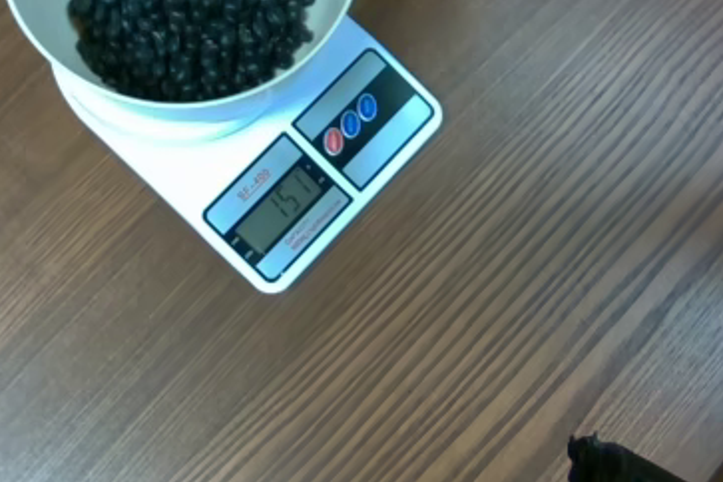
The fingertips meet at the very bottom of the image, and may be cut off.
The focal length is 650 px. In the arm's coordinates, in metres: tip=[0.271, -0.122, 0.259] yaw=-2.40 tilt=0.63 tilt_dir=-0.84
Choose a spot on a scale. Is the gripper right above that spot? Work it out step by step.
Scale: pixel (269, 180)
Spot straight below the gripper: (276, 386)
Offset right in the picture ≈ -0.005 m
Offset up in the picture ≈ 0.113 m
Picture right, in the arm's axes = (cos(yaw), sin(yaw)) = (cos(-2.40), sin(-2.40)) = (-0.737, -0.675)
Picture up, in the arm's axes = (-sin(yaw), cos(yaw)) = (0.675, -0.737)
Move = offset right × picture right + offset up × picture up = -0.005 × (-0.737, -0.675) + 0.113 × (0.675, -0.737) = (0.080, -0.080) m
Goal = tip + move = (0.271, -0.122) + (0.080, -0.080) = (0.351, -0.202) m
Distance to move = √(0.080² + (-0.080)²) = 0.113 m
Lined up (within 0.02 m)? 0.113 ≥ 0.02, so no
